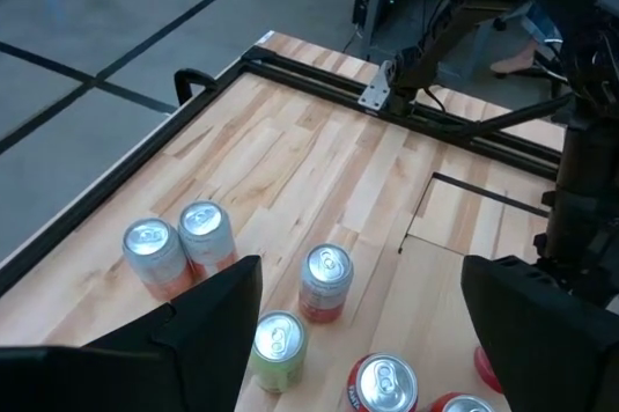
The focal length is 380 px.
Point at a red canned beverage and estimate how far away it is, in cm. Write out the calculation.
Location: (326, 278)
Endpoints: (301, 281), (349, 285)
Size in pixels = √((349 − 301)² + (285 − 281)²) = 48 px
True size ≈ 5.9 cm
Depth = focal length × true size ÷ size in pixels = 380 × 5.9 ÷ 48 = 46.7 cm
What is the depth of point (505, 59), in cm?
245.9
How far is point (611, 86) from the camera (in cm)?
25.6
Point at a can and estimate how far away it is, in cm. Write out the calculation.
Location: (152, 243)
Endpoints: (133, 270), (180, 246)
Size in pixels = √((180 − 133)² + (270 − 246)²) = 53 px
True size ≈ 6.2 cm
Depth = focal length × true size ÷ size in pixels = 380 × 6.2 ÷ 53 = 44.5 cm
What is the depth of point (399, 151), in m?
0.774
